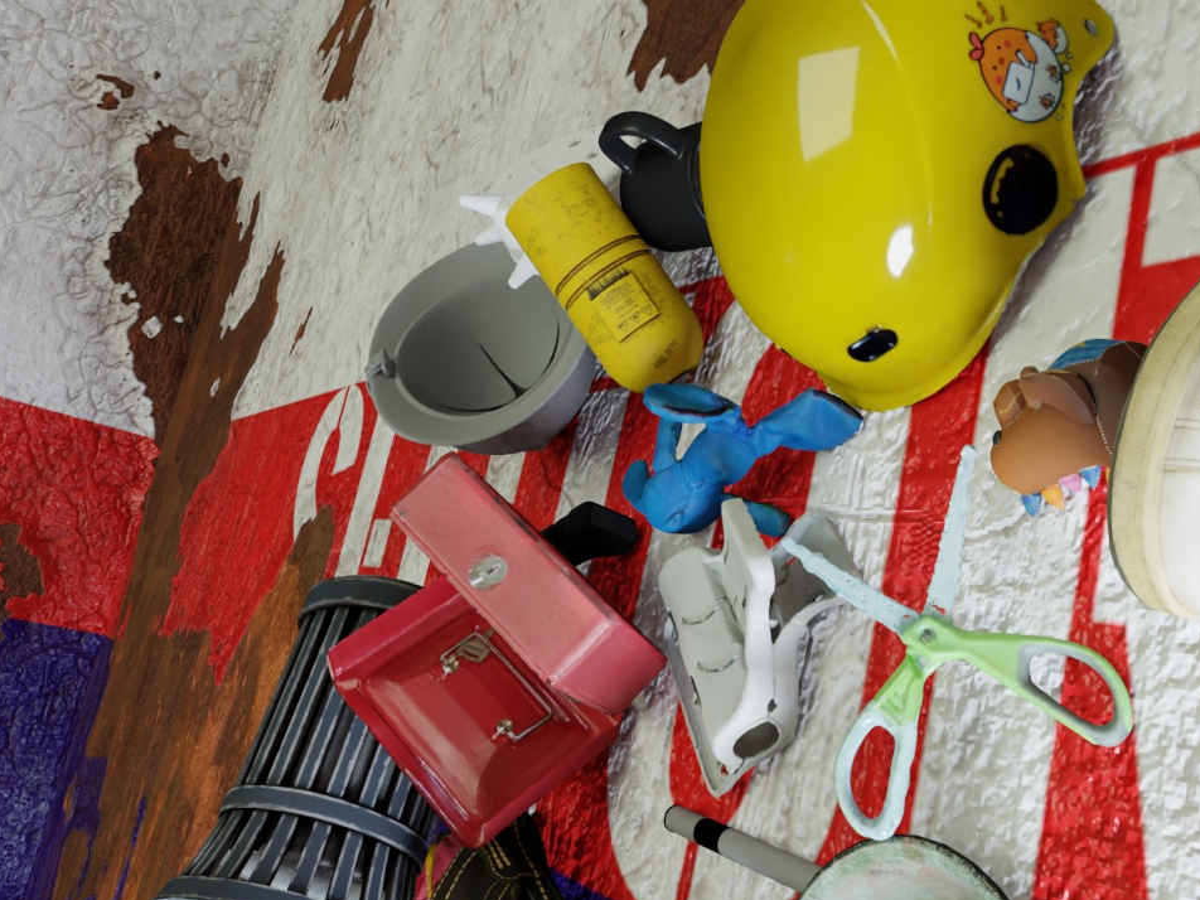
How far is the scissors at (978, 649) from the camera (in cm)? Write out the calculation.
Opposite edges: (963, 448), (1113, 747)
Actual size across the view: about 14.0 cm
Apparent size = sqrt((1113 - 963)^2 + (747 - 448)^2) = 335 px
Focal length: about 1160 px
Depth = focal length * actual size / apparent size = 1160 * 14.0 / 335 = 48.5 cm
